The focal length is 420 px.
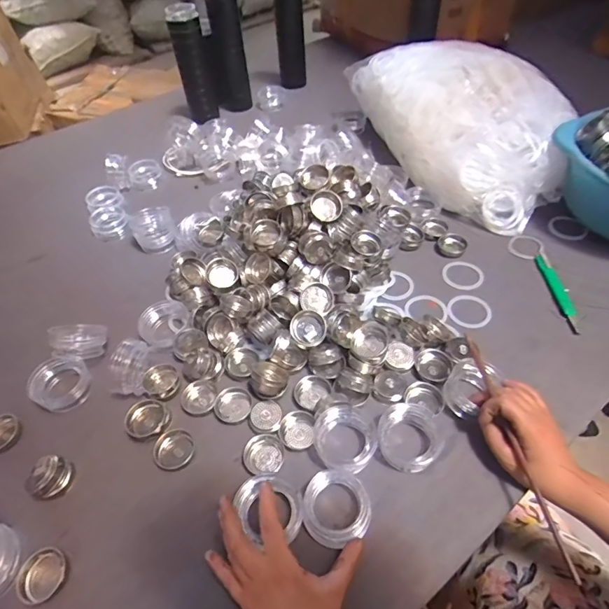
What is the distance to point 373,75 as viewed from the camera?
0.852 m

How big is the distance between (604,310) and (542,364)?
0.134 m

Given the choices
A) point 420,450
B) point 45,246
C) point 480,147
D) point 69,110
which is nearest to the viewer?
point 420,450

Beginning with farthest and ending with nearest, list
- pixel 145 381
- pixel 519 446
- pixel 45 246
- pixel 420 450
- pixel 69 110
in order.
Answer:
pixel 69 110
pixel 45 246
pixel 145 381
pixel 420 450
pixel 519 446

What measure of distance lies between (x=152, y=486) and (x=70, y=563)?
0.097m

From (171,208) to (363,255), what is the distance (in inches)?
18.33

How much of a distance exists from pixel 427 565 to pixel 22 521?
16.42 inches

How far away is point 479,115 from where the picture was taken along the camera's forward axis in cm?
71.1

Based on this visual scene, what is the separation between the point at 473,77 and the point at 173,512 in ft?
2.614

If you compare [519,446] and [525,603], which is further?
[525,603]

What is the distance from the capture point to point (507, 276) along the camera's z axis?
63.4 cm

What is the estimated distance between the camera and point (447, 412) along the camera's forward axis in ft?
1.629

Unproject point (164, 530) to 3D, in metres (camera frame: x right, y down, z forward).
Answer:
(-0.144, 0.233, 0.432)

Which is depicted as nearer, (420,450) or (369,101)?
(420,450)

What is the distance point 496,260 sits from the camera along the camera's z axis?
66.0 cm

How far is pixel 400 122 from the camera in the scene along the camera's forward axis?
0.785 m

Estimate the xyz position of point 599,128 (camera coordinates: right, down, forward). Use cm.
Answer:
(45.3, -27.0, 64.6)

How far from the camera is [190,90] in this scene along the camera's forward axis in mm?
973

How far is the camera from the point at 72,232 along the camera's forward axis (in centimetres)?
76.0

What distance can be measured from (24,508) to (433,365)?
1.638 feet

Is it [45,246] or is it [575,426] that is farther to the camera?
[45,246]

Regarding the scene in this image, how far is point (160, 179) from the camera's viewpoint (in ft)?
2.843

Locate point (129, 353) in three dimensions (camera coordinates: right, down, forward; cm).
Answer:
(-21.6, 6.1, 51.9)
